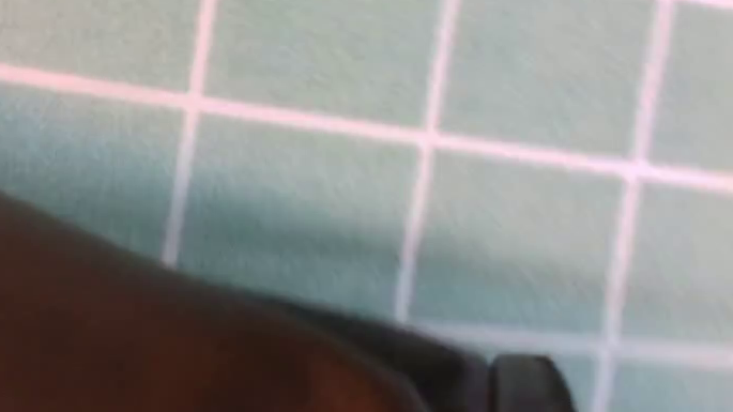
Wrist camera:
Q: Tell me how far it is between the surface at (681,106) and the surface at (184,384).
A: around 11.7 centimeters
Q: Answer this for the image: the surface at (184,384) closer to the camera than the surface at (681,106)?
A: yes
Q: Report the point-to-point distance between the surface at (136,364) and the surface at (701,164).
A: around 12.3 centimeters
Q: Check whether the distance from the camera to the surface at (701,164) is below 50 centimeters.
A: yes
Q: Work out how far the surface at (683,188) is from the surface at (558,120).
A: around 3.3 centimeters
